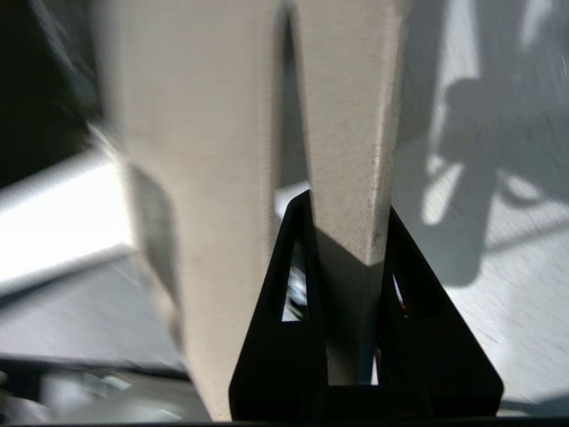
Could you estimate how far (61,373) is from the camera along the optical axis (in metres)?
0.515

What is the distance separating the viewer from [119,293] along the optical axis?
453 millimetres

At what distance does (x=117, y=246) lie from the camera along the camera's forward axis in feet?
1.423

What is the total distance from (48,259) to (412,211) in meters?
0.438

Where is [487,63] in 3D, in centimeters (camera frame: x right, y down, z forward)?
(15.3, -11.3, 27.5)

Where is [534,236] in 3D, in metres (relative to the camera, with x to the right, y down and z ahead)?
(0.204, 0.018, 0.295)

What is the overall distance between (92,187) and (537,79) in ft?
1.424

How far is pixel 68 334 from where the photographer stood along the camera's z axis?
508 mm

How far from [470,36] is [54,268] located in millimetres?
514

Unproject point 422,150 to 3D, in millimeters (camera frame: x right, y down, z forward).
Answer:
(114, -52, 308)

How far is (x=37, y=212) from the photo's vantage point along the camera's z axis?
46.9cm

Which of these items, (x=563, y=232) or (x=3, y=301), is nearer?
(x=563, y=232)

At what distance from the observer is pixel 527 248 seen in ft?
0.982

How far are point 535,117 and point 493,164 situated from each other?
0.044m

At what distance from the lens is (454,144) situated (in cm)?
29.8

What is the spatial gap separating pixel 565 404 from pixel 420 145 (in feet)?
0.887

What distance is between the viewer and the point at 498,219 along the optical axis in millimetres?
301

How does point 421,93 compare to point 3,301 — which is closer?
point 421,93

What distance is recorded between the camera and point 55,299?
0.501 m

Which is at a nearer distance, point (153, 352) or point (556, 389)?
point (556, 389)

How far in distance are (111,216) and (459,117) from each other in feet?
1.188
